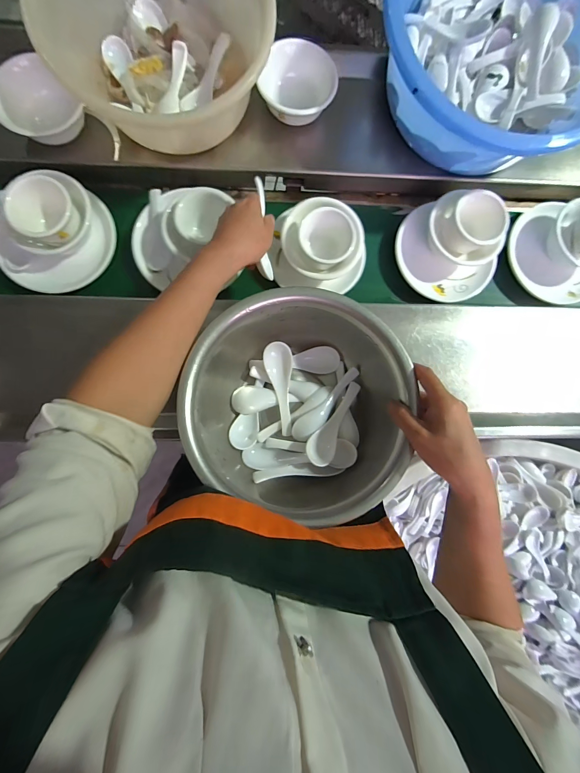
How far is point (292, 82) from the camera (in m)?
0.407
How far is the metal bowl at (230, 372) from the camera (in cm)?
36.4
